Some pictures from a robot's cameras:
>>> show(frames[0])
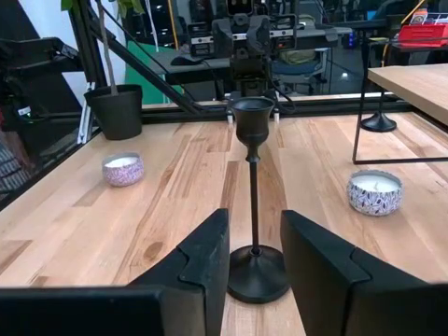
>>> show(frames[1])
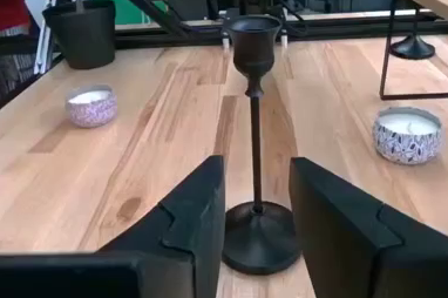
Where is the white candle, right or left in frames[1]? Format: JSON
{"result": "right"}

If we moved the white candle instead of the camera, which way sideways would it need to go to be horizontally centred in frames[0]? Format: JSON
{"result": "left"}

